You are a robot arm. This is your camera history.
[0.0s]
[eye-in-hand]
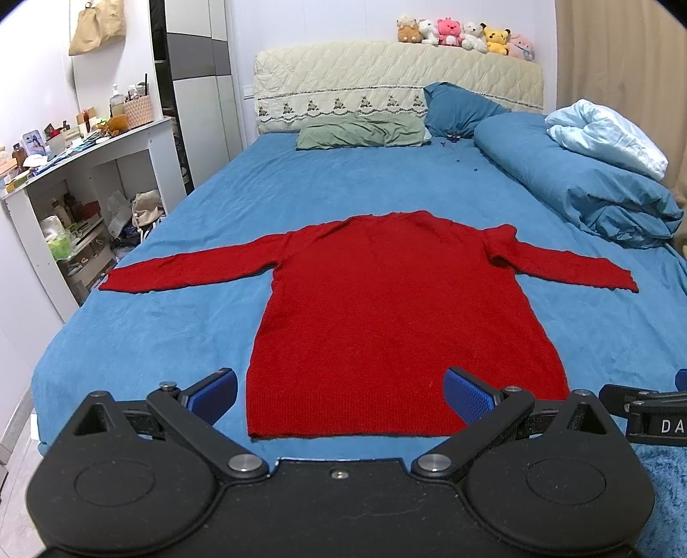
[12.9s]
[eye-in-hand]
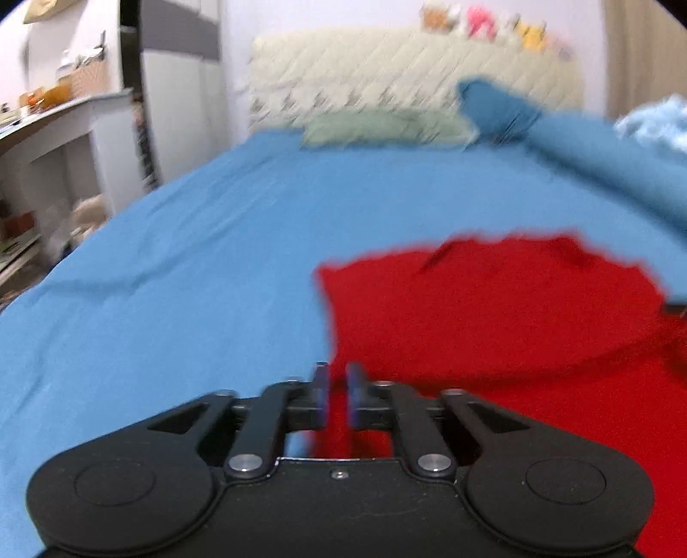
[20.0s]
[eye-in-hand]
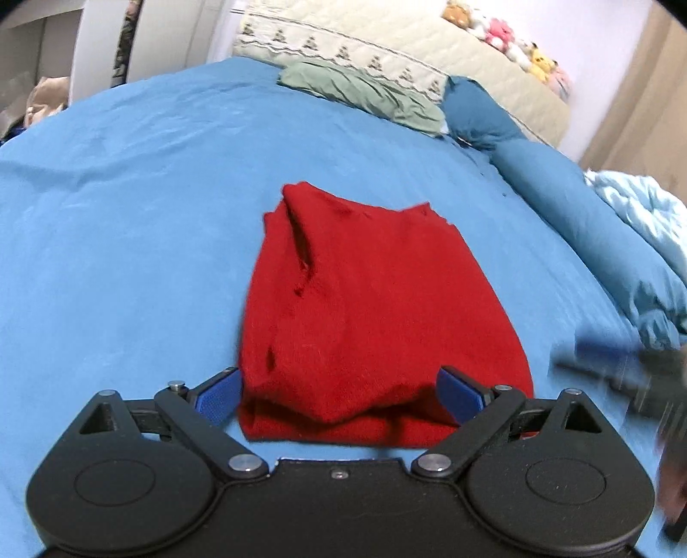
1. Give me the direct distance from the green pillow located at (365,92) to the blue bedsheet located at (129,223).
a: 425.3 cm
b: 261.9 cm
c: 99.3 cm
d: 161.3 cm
c
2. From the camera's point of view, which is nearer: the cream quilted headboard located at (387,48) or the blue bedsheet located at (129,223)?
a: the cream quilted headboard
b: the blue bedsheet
b
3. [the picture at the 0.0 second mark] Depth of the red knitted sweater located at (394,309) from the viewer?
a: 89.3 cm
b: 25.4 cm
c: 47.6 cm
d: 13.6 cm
c
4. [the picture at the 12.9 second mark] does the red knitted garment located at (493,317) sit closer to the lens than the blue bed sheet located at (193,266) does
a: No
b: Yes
b
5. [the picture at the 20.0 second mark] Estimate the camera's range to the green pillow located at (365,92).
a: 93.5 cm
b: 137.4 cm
a
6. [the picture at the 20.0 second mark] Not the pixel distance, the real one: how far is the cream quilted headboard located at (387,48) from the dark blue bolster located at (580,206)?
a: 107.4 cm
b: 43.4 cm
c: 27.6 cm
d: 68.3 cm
a
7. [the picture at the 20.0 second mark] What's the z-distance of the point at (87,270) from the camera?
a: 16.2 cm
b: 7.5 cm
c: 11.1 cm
a
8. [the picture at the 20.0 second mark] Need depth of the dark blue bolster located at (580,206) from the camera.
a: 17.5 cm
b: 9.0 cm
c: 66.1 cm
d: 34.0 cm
c
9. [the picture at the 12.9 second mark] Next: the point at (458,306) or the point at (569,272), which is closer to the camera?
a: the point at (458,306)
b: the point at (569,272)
a
